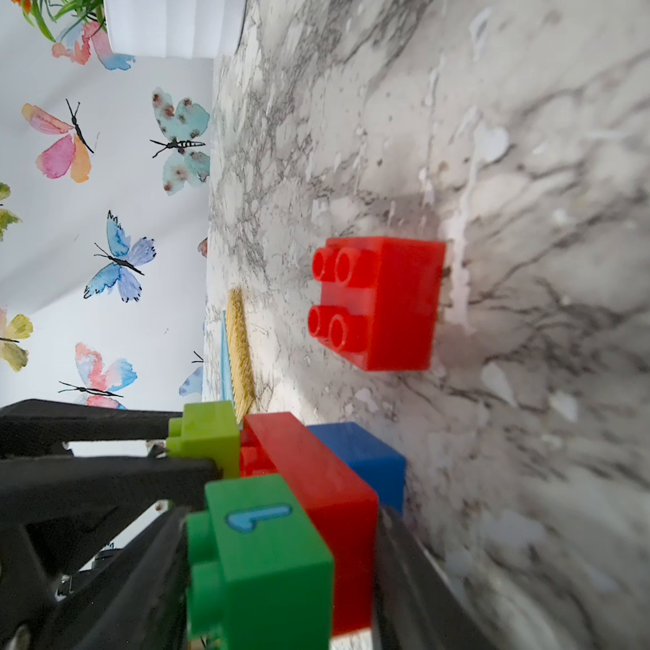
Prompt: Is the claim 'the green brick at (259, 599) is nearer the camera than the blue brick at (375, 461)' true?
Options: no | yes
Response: yes

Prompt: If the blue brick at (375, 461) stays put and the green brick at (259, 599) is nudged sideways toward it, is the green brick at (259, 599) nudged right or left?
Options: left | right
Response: right

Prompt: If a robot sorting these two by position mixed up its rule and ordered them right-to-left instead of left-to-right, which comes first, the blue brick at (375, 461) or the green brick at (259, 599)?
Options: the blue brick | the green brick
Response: the blue brick

